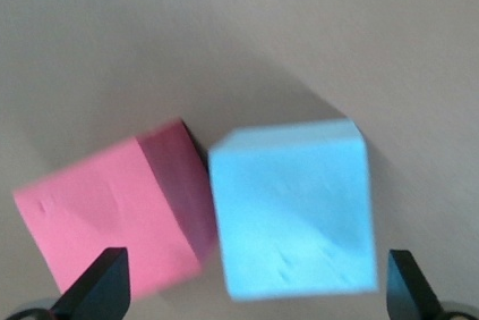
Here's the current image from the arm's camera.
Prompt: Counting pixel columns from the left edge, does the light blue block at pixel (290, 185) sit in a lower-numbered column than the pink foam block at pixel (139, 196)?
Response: no

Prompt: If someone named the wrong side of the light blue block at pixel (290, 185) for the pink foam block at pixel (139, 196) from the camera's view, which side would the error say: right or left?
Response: right

